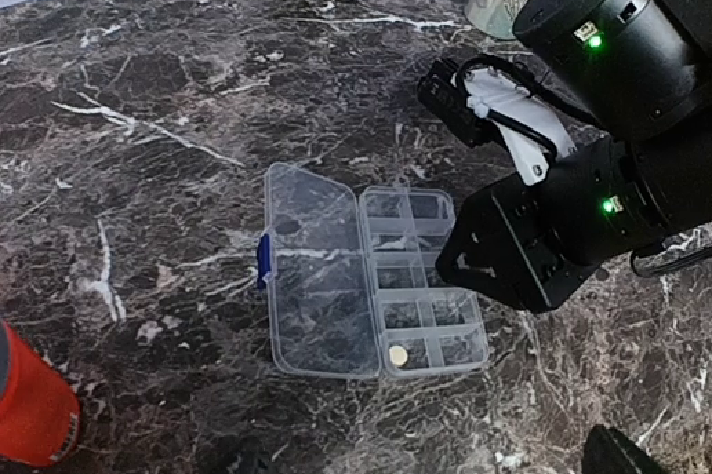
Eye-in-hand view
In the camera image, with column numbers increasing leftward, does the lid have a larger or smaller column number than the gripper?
larger
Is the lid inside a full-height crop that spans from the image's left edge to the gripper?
yes
